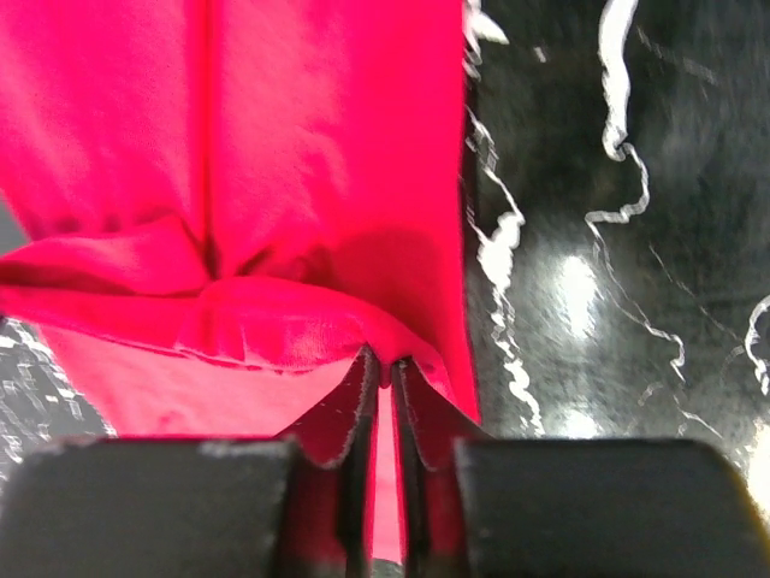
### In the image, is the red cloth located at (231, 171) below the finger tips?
no

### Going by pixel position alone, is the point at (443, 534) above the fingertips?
no

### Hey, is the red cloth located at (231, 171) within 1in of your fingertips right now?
no

